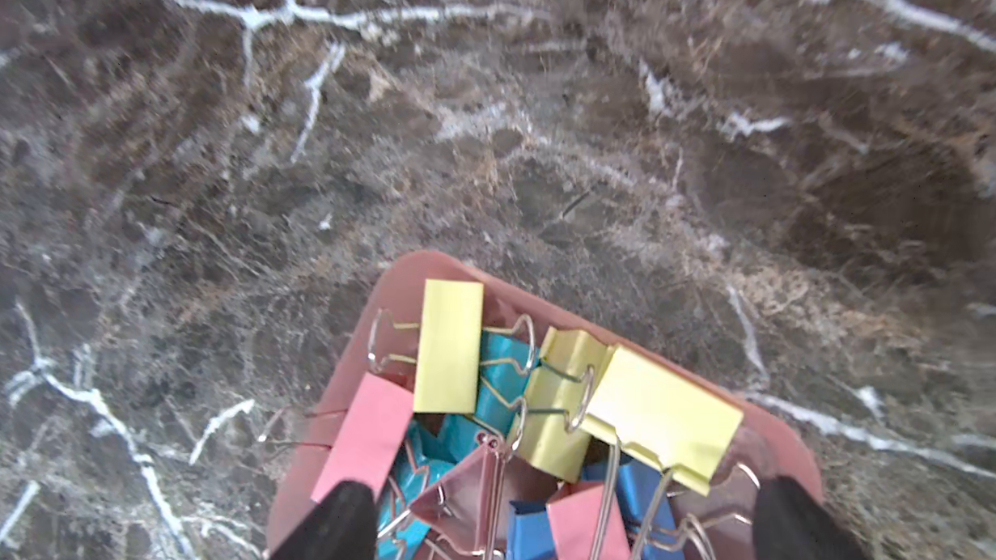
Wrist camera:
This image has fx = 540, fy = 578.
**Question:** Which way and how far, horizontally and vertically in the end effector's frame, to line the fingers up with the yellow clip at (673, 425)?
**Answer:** Go 4.1cm right and 6.8cm down.

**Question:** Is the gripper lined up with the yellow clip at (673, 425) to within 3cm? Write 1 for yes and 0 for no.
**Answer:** 0

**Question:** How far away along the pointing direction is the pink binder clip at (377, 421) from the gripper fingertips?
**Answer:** About 9.9cm, forward only.

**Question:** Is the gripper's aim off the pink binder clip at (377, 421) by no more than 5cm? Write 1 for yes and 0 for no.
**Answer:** 0

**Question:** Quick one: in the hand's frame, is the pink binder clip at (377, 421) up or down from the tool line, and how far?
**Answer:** The gripper should go 8.7cm down.

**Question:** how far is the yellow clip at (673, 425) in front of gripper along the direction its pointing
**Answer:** About 8.1cm.

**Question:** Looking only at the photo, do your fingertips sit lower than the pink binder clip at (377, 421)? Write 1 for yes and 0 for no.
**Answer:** 1.

